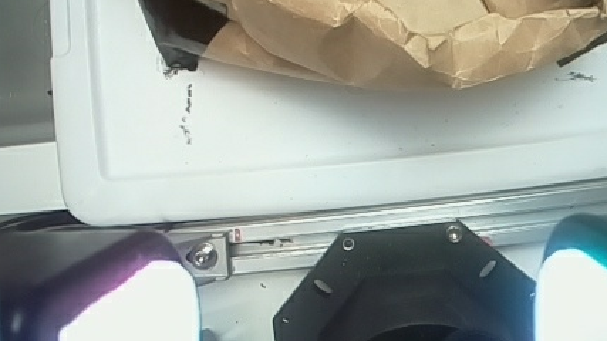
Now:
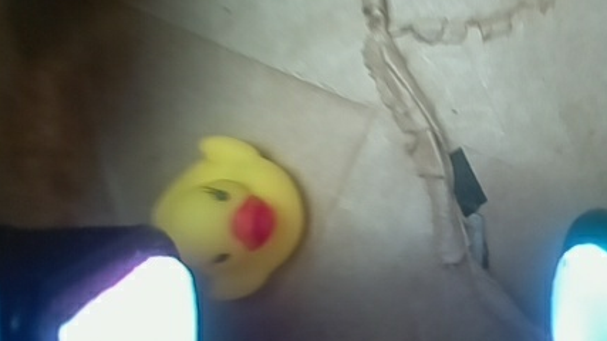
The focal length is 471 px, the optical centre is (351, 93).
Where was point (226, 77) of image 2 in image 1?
out of view
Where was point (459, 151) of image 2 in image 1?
out of view
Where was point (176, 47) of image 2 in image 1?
out of view
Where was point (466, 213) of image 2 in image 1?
out of view
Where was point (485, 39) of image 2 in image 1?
out of view
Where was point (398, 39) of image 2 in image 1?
out of view
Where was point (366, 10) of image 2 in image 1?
out of view
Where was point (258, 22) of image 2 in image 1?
out of view
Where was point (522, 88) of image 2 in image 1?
out of view
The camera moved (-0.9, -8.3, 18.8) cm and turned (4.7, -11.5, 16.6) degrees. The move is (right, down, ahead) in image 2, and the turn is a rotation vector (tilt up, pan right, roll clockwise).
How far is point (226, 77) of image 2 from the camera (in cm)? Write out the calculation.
In image 1: out of view, so can't triangulate
Depth by eye ≈ 12.8 cm
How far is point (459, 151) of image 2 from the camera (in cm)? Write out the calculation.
In image 1: out of view, so can't triangulate
Depth by eye ≈ 11.1 cm
